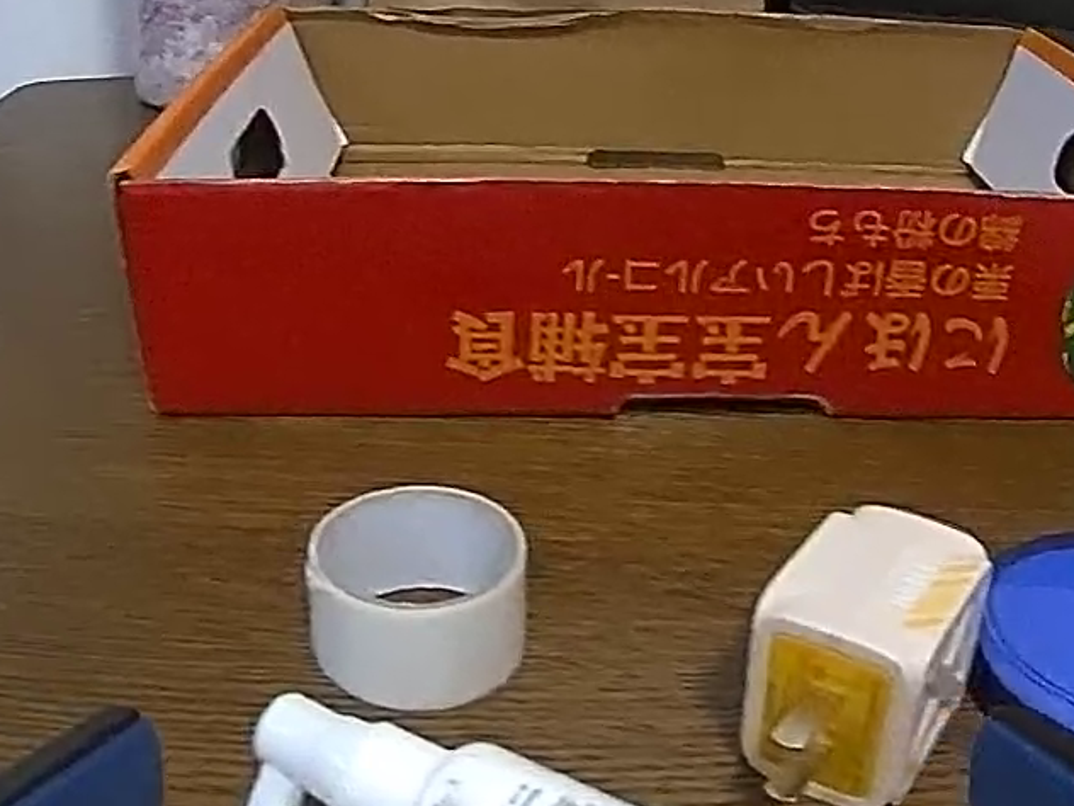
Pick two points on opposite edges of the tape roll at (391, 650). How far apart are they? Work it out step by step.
Physical span: about 4.3 cm
Edges: (306, 599), (524, 599)
Span in pixels = 524 - 306 = 218 px
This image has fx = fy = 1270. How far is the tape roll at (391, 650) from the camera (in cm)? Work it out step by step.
Distance = focal length * physical span / span in pixels = 1270 * 4.3 / 218 = 25.1 cm
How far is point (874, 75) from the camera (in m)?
0.528
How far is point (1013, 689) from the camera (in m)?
0.237
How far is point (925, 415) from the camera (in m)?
0.355
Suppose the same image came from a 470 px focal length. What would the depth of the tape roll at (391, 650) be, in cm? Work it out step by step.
Distance = focal length * physical span / span in pixels = 470 * 4.3 / 218 = 9.3 cm
